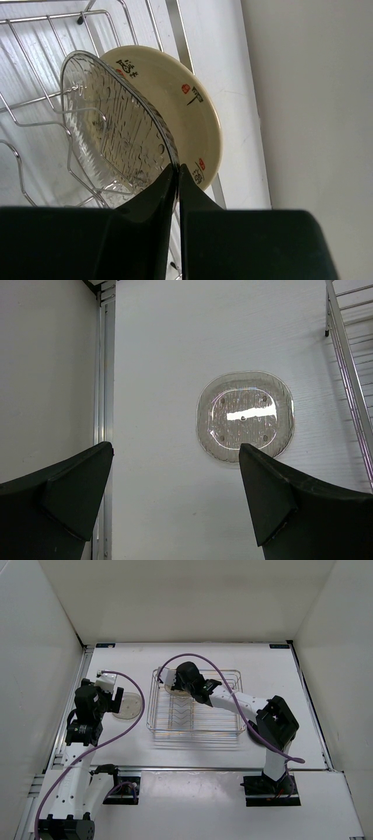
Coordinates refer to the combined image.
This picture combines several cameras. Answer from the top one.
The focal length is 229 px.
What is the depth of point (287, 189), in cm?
56.0
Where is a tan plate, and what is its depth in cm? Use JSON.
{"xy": [175, 99], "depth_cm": 19.0}
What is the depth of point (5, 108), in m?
0.200
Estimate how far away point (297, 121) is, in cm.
46.0
